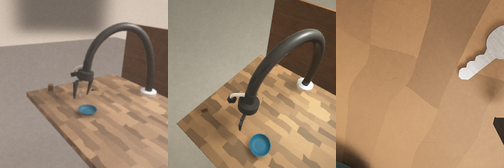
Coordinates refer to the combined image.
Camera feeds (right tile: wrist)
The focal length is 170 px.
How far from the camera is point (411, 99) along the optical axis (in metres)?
0.126

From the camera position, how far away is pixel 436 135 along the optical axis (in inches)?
5.31

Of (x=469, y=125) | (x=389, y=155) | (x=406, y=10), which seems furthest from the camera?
(x=389, y=155)

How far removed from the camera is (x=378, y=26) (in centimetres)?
11.0

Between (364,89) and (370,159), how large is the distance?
0.071 meters

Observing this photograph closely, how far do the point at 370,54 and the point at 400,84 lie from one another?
0.095 ft

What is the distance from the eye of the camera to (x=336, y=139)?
157 millimetres

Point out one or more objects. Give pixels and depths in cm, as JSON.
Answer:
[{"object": "key", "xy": [494, 49], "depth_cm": 9.8}]

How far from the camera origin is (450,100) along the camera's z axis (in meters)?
0.121

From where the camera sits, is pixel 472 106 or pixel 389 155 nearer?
pixel 472 106

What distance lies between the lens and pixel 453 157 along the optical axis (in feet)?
0.460

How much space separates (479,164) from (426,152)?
0.146 ft

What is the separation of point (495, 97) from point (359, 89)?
0.099 metres

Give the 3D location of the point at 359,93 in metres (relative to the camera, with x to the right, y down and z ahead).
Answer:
(-0.046, 0.007, 0.133)

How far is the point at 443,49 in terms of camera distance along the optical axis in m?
0.107

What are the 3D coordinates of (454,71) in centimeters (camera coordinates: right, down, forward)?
(2.3, -0.8, 11.2)

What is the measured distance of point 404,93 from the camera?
0.126 meters
